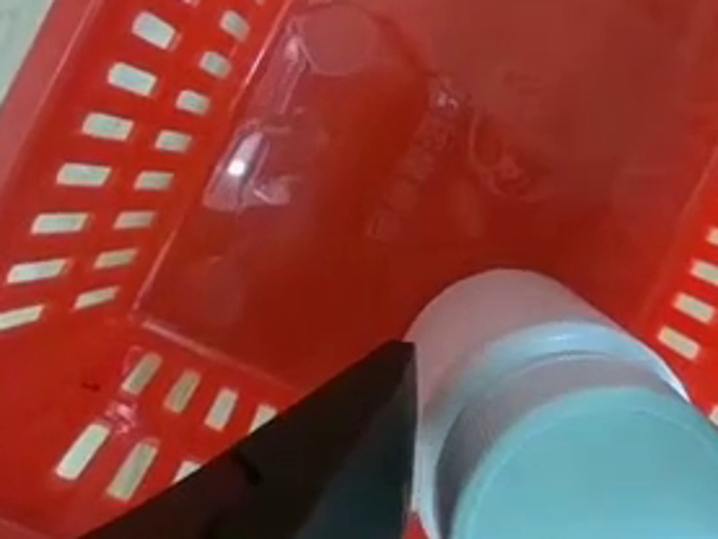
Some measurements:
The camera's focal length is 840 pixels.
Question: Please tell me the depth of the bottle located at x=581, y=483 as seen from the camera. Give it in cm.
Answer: 9.6

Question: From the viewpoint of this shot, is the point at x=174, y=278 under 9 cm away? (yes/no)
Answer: no

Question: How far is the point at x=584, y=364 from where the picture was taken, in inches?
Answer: 4.0

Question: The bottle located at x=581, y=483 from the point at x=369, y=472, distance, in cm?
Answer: 3.0

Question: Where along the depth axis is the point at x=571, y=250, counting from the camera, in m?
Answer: 0.157

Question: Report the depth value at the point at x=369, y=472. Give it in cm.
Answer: 8.1

